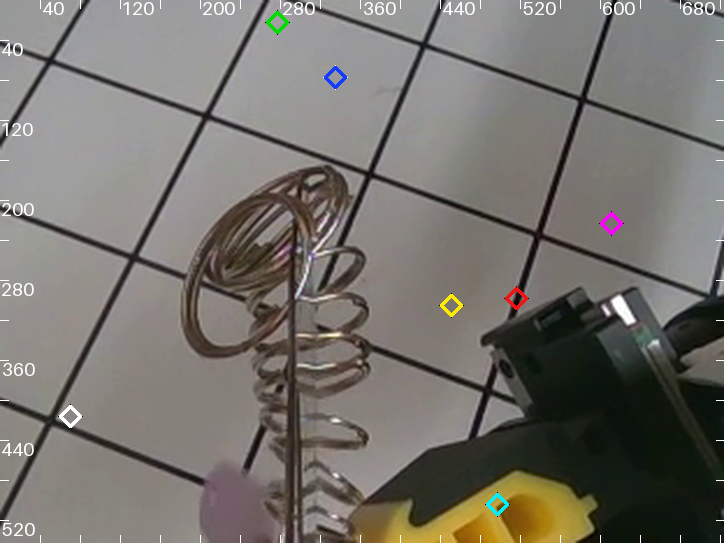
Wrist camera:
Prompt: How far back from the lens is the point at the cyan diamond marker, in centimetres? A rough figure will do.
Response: 19 cm

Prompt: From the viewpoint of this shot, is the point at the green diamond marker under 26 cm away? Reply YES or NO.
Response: NO

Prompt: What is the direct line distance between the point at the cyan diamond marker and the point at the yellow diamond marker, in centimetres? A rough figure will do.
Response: 31 cm

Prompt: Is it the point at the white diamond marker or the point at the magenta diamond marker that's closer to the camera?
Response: The point at the white diamond marker

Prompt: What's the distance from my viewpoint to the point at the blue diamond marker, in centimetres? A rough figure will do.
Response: 56 cm

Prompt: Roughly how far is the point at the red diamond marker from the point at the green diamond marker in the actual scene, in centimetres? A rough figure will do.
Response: 22 cm

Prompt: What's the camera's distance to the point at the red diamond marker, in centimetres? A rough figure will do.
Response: 51 cm

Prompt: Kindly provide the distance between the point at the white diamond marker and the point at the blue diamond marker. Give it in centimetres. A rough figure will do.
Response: 25 cm

